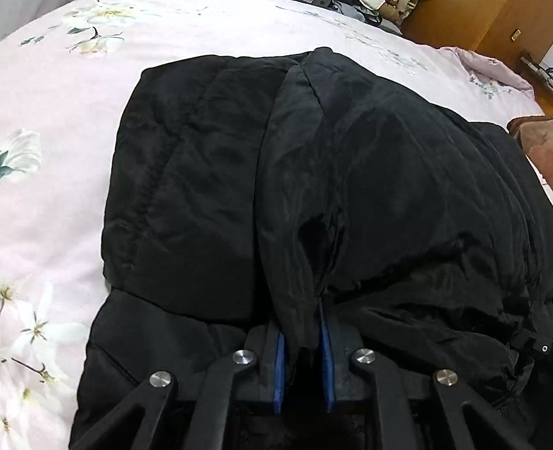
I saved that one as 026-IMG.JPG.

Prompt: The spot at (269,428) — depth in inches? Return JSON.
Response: {"value_in": 3.2}

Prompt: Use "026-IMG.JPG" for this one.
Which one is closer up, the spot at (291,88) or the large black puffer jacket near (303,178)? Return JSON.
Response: {"value": "large black puffer jacket near (303,178)"}

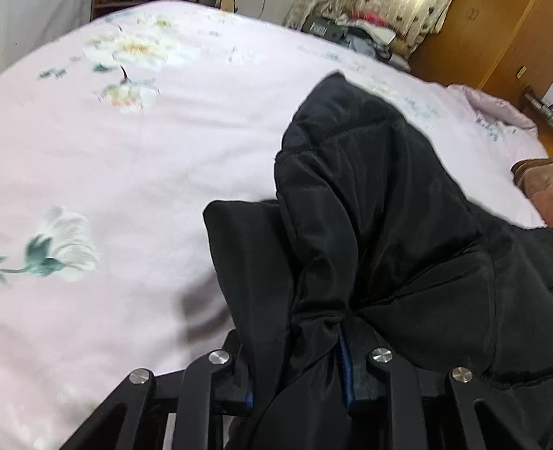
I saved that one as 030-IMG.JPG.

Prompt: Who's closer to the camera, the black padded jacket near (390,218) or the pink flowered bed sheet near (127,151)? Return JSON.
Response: {"value": "black padded jacket"}

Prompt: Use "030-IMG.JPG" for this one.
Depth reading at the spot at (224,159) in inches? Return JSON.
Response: {"value_in": 10.1}

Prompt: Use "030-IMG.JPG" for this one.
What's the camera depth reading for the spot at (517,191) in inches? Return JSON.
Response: {"value_in": 22.9}

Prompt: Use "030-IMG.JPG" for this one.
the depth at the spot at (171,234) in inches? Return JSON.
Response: {"value_in": 7.4}

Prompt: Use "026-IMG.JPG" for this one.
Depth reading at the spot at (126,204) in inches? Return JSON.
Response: {"value_in": 4.4}

